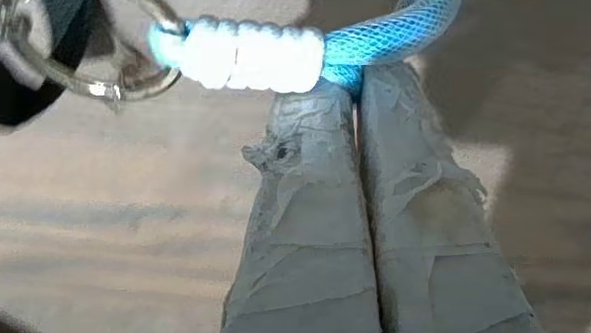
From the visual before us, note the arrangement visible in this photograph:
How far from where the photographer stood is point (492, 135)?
1.008 ft

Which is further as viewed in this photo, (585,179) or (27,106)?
(585,179)

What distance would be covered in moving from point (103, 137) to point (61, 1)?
7.6 centimetres

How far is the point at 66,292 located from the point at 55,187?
8.3cm

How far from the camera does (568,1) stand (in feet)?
0.868

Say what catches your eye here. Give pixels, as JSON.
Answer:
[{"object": "metal ring", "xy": [87, 32]}]

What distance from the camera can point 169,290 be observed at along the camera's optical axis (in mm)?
387

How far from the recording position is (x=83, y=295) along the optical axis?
0.395m

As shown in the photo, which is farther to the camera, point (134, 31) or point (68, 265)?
point (68, 265)

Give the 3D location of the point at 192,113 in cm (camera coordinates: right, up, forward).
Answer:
(-5.0, 2.6, 30.9)

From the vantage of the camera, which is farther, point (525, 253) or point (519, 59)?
point (525, 253)

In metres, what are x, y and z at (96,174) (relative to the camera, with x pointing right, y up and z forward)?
(-0.105, -0.004, 0.337)

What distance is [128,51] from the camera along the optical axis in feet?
0.958

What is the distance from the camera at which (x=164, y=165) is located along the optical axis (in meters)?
0.330

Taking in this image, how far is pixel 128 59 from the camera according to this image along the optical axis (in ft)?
0.967

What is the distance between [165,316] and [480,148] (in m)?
0.218

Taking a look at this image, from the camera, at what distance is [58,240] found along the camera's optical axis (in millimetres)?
369

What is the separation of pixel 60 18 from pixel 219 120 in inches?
3.39
